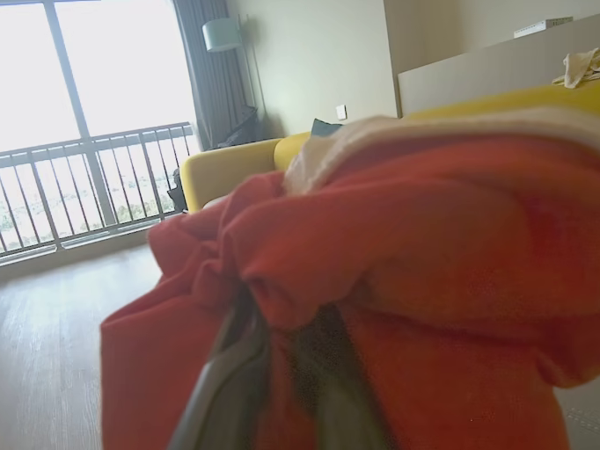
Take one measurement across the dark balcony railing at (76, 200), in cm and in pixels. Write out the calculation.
Physical span ≈ 74.8 cm
Edge pixels: (65, 142), (85, 242)
Span in pixels = √((85 − 65)² + (242 − 142)²) = 102 px
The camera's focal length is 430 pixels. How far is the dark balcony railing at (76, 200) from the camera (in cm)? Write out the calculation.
Distance = focal length × physical span / span in pixels = 430 × 74.8 / 102 = 315.3 cm
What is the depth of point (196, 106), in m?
3.437
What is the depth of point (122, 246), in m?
3.216
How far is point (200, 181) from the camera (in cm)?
275.1
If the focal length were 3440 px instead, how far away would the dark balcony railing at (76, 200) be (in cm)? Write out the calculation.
Distance = focal length × physical span / span in pixels = 3440 × 74.8 / 102 = 2522.7 cm
